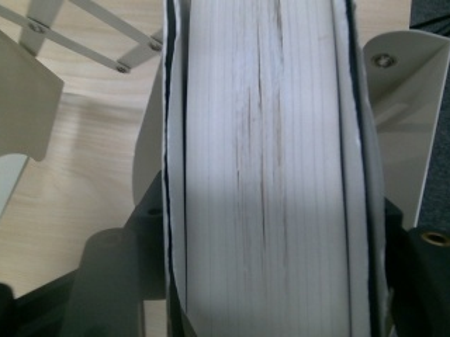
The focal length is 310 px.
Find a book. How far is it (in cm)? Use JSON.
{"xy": [274, 191], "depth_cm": 6.8}
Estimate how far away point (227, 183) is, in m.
0.069
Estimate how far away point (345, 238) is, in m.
0.067
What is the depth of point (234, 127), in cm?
7.0
